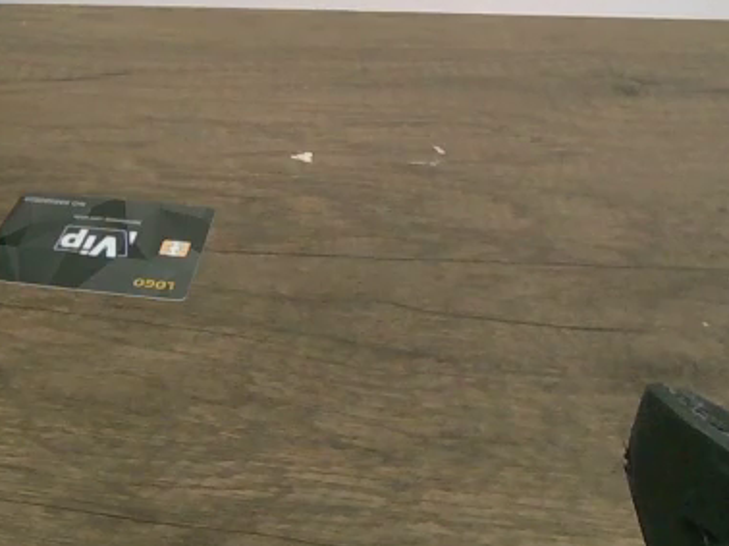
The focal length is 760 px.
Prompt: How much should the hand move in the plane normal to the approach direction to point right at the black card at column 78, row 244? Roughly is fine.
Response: Shift 3 in left and 3 in down.

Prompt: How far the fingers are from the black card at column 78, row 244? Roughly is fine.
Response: I estimate 9 in.

